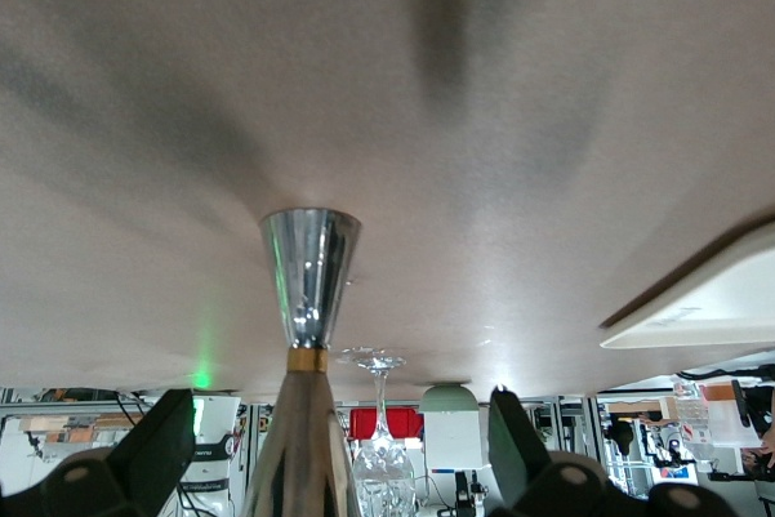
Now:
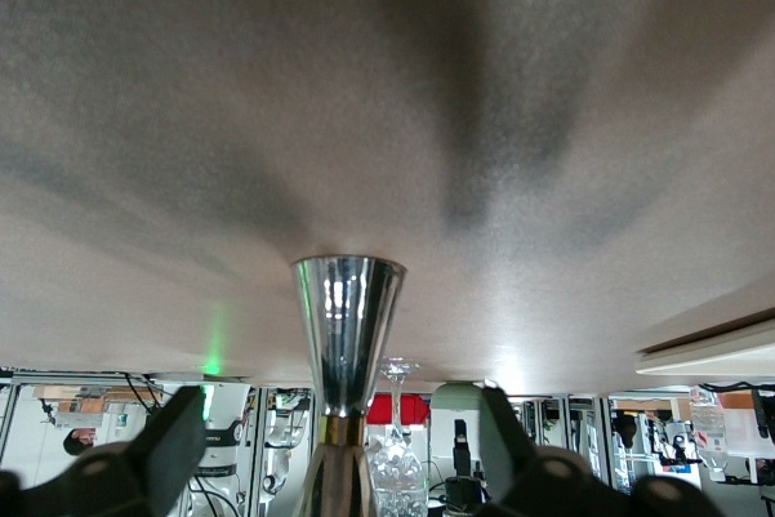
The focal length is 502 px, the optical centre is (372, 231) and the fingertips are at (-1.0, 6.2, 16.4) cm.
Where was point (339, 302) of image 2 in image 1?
[301, 250]
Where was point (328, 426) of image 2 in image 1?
[295, 357]
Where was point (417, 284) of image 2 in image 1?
[383, 244]
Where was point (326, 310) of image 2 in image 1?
[292, 258]
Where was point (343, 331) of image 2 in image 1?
[307, 277]
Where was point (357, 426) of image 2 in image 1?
[321, 356]
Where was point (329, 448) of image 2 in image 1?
[296, 375]
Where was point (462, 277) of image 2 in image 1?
[428, 232]
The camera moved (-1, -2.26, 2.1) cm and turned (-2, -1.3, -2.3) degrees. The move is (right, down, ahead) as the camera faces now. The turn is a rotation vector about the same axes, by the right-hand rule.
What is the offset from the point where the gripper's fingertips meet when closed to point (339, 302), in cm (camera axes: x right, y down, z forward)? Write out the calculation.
In image 1: (301, 250)
Lens distortion: small
Without the rotation = (301, 250) rotated by (2, 1.3, 2.3) degrees = (312, 230)
Disparity in y = 230 - 302 = -72 px
Pixels from centre = 230 - 231 = -1 px
Depth = (focal length * move down - pixels from centre * move ahead) / disparity = (502 * (-2.26) - (-1) * 2.1) / (-72) = (-1134.52 - (-2.1)) / (-72) = -1132.42 / (-72) = 15.7 cm
Right of the camera = (x - centre x) * depth / focal length = (339 - 372) * 15.7 / 502 = -1.0 cm
Down from the camera = (y - centre y) * depth / focal length = (302 - 231) * 15.7 / 502 = 2.2 cm
From the fingertips = (right, down, depth) - fingertips = (-1.0, 2.2, 15.7) - (-1.0, 6.2, 16.4) = (0.0, -4.0, -0.7) cm
Between the fingers? no
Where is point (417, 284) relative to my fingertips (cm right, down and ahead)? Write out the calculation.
In image 1: (383, 244)
Lens distortion: small
Without the rotation = (383, 244) rotated by (2, 1.3, 2.3) degrees = (394, 227)
Disparity in y = 227 - 284 = -57 px
Pixels from centre = 227 - 231 = -4 px
Depth = (focal length * move down - pixels from centre * move ahead) / disparity = (502 * (-2.26) - (-4) * 2.1) / (-57) = (-1134.52 - (-8.4)) / (-57) = -1126.12 / (-57) = 19.8 cm
Right of the camera = (x - centre x) * depth / focal length = (417 - 372) * 19.8 / 502 = 1.8 cm
Down from the camera = (y - centre y) * depth / focal length = (284 - 231) * 19.8 / 502 = 2.1 cm
From the fingertips = (right, down, depth) - fingertips = (1.8, 2.1, 19.8) - (-1.0, 6.2, 16.4) = (2.8, -4.1, 3.4) cm
Between the fingers? no
